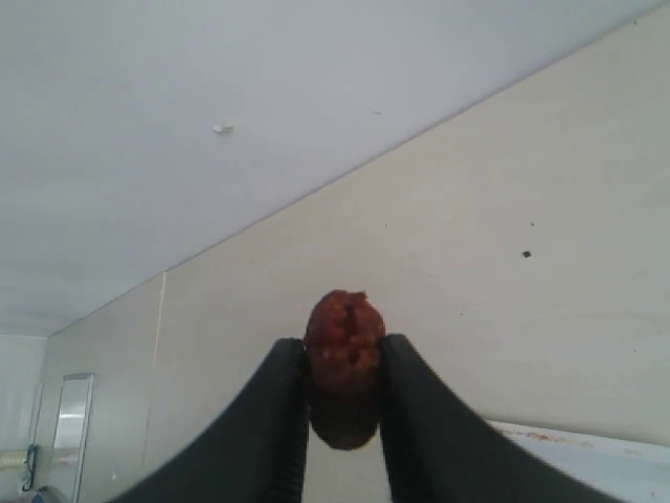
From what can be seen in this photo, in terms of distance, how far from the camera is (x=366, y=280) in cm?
42.1

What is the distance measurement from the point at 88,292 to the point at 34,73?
2.517 feet

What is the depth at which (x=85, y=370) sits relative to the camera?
3.814ft

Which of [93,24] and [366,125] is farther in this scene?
[366,125]

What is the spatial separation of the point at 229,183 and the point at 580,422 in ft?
1.171

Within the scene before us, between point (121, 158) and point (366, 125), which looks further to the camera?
point (121, 158)

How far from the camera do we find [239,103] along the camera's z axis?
1.189ft

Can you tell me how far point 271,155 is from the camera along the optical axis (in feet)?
1.447

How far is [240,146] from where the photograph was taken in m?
0.424

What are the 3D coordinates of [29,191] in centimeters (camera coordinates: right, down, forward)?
(-29.1, -3.8, 50.0)

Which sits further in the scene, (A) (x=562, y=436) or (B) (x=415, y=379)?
(A) (x=562, y=436)

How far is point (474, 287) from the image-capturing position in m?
0.332

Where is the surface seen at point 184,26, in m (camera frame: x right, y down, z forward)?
(-0.081, -0.111, 0.284)

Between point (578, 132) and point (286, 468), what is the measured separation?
273mm

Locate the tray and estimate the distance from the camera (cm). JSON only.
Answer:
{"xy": [598, 444], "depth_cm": 24.7}

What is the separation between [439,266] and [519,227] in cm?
6.7

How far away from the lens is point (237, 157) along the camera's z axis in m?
0.445

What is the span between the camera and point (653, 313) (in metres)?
0.243
